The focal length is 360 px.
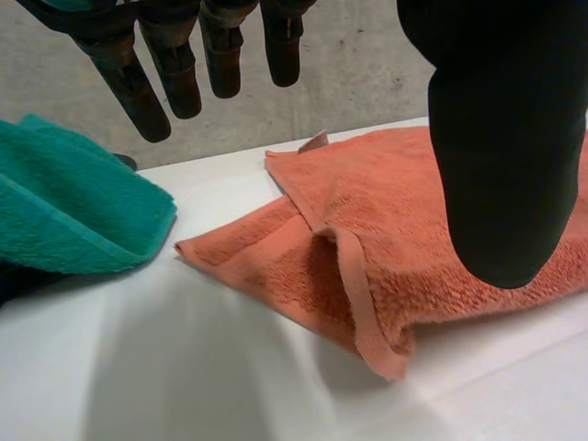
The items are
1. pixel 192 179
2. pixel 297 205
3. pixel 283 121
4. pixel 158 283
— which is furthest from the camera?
pixel 283 121

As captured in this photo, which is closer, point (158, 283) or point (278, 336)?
point (278, 336)

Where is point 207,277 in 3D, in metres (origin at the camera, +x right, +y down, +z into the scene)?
(-0.057, 0.035, 0.233)

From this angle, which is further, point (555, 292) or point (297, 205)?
point (297, 205)

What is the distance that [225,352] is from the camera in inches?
6.83

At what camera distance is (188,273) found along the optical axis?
241mm

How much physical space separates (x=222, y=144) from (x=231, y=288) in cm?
43.8

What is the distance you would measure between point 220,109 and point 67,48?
0.222 metres

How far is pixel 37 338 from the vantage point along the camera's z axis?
19.6cm

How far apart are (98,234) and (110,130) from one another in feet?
1.257

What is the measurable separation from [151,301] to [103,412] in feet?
0.240

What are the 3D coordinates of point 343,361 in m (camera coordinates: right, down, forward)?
(0.022, 0.062, 0.161)

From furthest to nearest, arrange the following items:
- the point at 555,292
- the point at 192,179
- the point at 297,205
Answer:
the point at 192,179, the point at 297,205, the point at 555,292

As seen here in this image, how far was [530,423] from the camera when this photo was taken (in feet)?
0.418

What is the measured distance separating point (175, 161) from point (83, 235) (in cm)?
39.4

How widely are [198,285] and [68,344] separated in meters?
0.075

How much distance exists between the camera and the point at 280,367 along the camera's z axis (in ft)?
0.529

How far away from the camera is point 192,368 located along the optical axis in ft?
0.545

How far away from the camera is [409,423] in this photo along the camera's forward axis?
132 mm

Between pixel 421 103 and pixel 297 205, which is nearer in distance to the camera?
pixel 297 205

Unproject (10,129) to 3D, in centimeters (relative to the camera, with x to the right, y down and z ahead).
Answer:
(-19.6, -6.5, 24.7)

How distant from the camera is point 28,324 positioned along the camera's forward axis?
20.7 centimetres

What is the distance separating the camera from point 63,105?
1.694 feet
